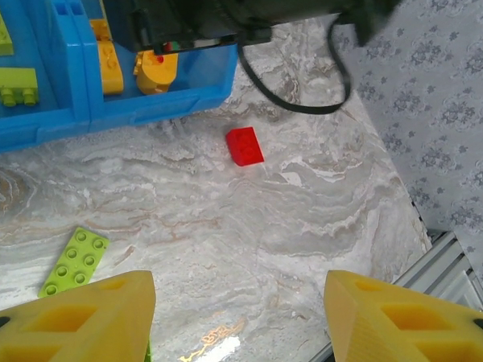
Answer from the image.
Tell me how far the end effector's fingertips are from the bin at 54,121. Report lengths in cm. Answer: 23.7 cm
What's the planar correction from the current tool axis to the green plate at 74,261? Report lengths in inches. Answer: 5.7 in to the left and 4.7 in down
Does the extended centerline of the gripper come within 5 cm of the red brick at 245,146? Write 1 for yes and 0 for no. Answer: 0
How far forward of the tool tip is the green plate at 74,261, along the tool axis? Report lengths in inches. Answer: 5.6 in
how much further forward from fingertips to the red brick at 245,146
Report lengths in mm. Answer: 293 mm
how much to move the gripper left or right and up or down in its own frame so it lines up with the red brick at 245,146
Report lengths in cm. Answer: 0.8 cm to the right and 6.9 cm down
